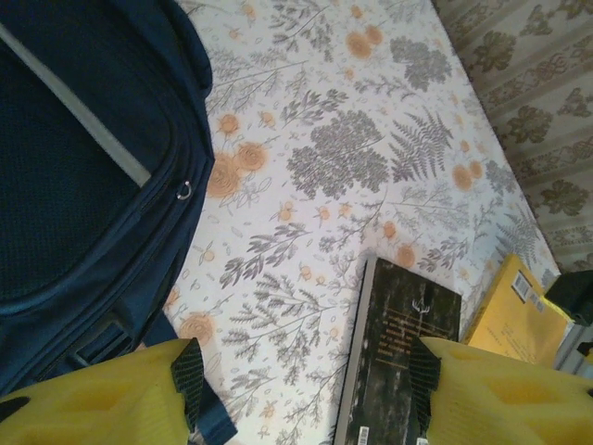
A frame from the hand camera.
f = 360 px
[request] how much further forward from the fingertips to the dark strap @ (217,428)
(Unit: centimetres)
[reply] approx. 11.8 centimeters
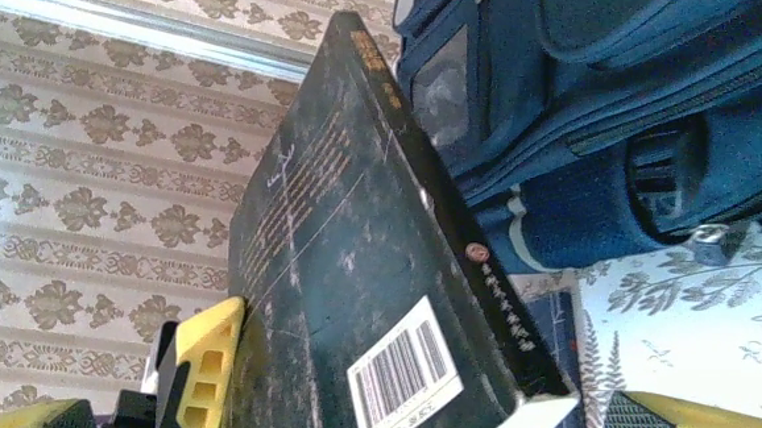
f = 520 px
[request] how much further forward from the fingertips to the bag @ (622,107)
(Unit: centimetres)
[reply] approx. 13.0 centimeters
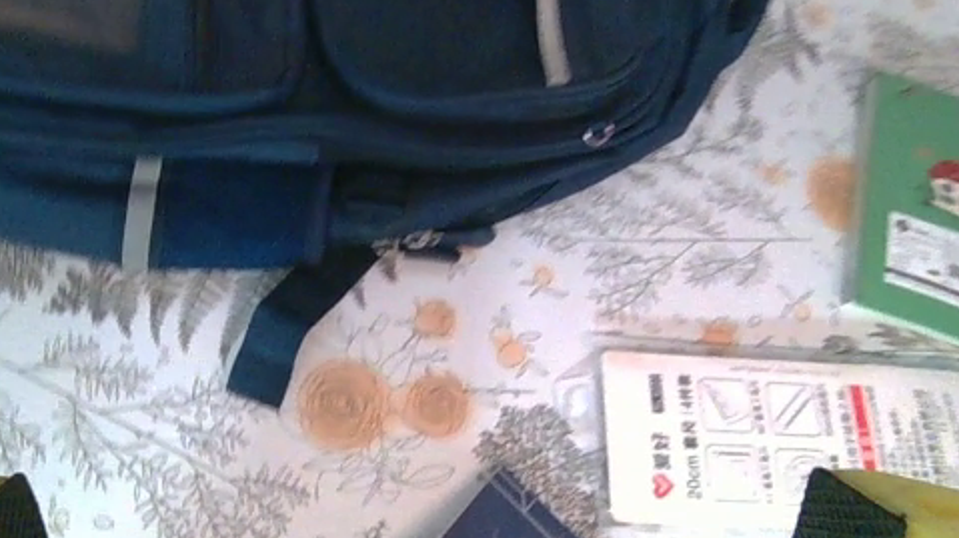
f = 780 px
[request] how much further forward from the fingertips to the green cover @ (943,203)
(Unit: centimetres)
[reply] approx. 30.1 centimeters
